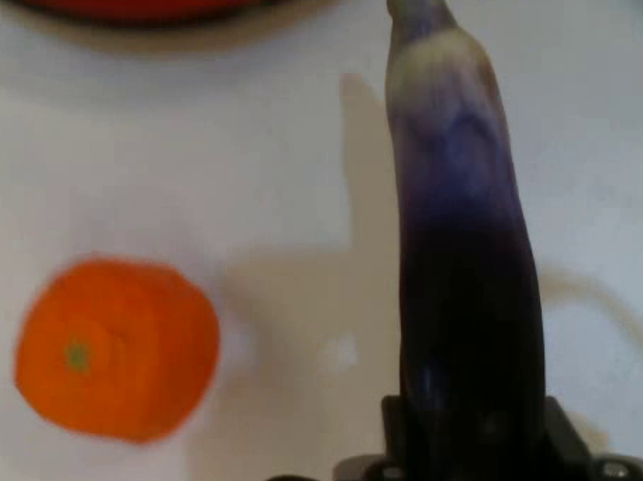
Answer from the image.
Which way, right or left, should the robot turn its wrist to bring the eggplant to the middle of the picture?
right
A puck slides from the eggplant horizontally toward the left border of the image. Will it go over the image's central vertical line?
yes
